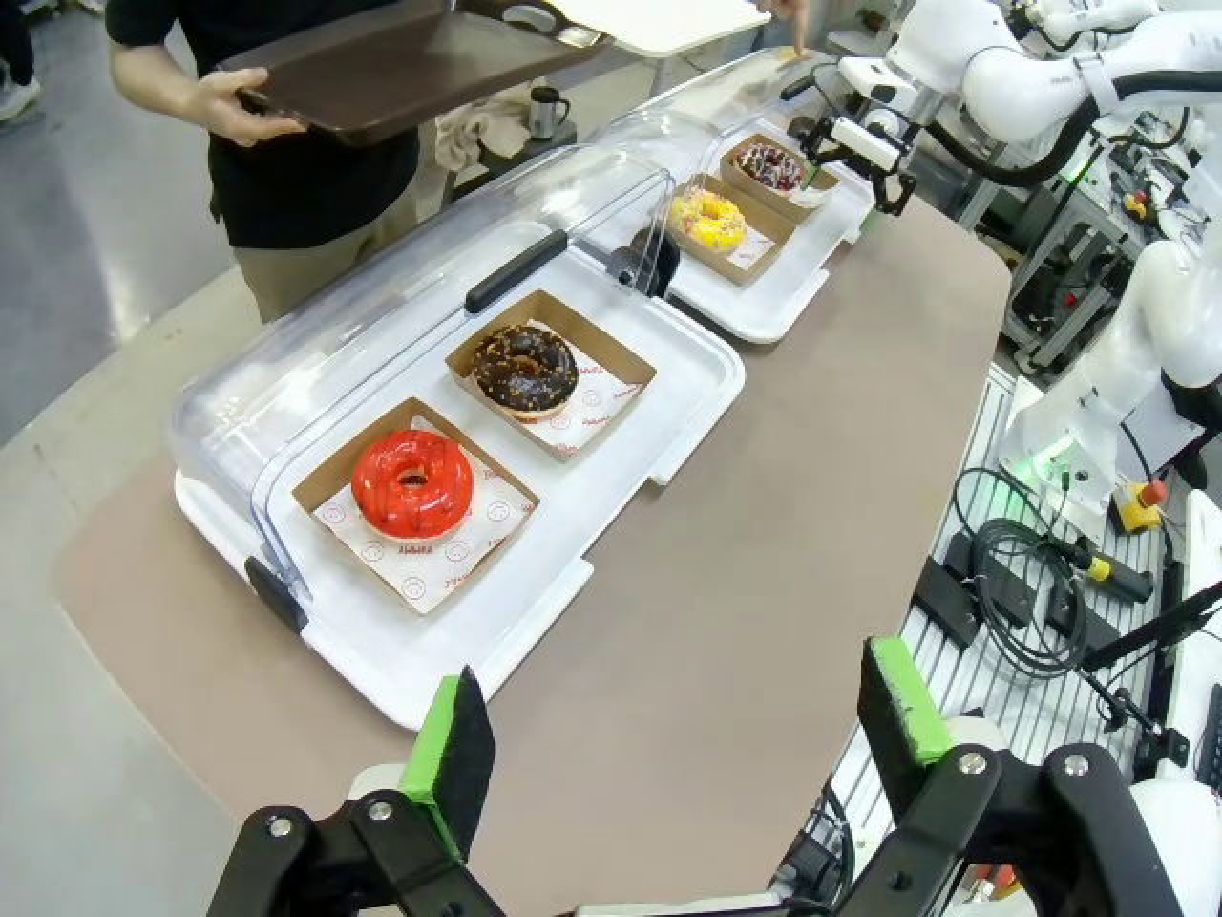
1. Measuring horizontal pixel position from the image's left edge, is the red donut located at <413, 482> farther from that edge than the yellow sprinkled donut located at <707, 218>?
no
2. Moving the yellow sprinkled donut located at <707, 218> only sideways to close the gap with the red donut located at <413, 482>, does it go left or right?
left
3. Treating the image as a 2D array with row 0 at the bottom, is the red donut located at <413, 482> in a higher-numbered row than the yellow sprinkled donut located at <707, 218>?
no
